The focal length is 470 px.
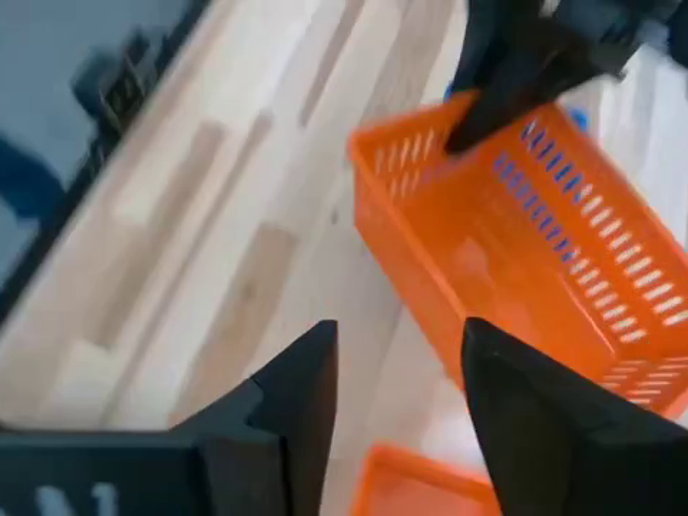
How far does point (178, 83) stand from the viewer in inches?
17.92

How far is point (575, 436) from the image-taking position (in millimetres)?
58

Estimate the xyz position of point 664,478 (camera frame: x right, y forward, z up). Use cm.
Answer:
(3.1, 4.4, -2.1)

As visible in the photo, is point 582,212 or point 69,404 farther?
point 69,404

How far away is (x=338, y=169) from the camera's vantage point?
426 mm

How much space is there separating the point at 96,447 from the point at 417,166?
22.1 cm

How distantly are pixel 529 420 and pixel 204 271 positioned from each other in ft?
1.115

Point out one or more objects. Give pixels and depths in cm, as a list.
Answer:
- held basket [545,245]: 26.7 cm

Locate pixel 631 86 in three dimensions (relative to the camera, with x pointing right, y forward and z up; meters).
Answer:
(0.310, 0.489, 0.185)

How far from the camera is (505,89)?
204 mm

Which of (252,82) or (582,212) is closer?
(582,212)

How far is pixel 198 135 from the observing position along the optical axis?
43.2 centimetres

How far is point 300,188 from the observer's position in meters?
0.416

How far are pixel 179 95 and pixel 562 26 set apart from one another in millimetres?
369

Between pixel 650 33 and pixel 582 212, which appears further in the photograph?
pixel 582 212

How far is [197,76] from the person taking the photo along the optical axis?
1.510 ft

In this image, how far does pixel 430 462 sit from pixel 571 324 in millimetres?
136

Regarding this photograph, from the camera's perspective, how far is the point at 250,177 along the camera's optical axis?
1.370ft
